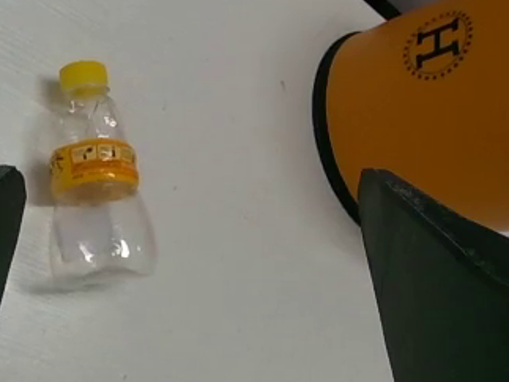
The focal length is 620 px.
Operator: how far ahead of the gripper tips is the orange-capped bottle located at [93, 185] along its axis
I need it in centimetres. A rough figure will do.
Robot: Around 12 centimetres.
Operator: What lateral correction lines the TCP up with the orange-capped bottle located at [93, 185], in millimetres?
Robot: 67 millimetres to the left.
